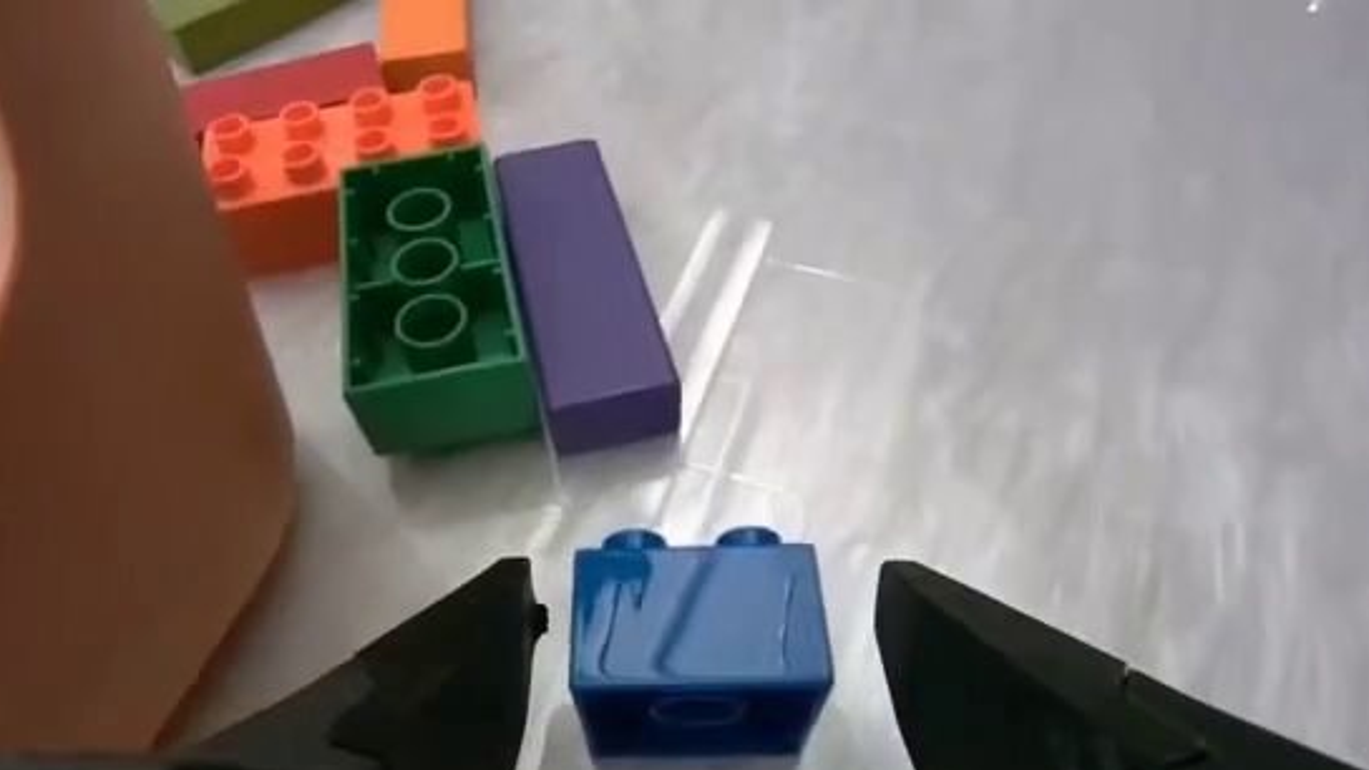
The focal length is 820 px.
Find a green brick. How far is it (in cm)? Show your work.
Location: (429, 293)
Edges: (343, 319), (515, 283)
Apparent size = √((515 - 343)² + (319 - 283)²) = 176 px
Physical size ≈ 3.2 cm
Depth = focal length × physical size / apparent size = 820 × 3.2 / 176 = 14.9 cm
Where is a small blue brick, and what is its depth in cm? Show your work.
Location: (695, 645)
Edges: (569, 642), (829, 642)
Apparent size = 829 - 569 = 260 px
Physical size ≈ 3.3 cm
Depth = focal length × physical size / apparent size = 820 × 3.3 / 260 = 10.4 cm
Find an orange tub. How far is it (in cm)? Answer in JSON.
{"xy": [26, 429], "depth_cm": 7.8}
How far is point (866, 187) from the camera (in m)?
0.20
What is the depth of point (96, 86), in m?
0.08
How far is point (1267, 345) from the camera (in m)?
0.16
